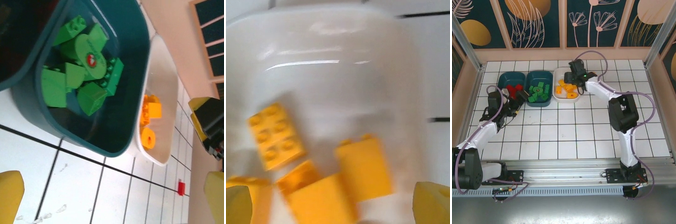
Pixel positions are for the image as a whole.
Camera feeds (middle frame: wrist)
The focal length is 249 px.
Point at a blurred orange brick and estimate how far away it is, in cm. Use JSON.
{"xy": [321, 207], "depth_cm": 16.0}
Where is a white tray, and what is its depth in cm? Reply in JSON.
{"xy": [312, 34], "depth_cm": 19.5}
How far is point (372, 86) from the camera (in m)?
0.214
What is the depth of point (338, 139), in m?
0.208
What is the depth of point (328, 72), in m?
0.224
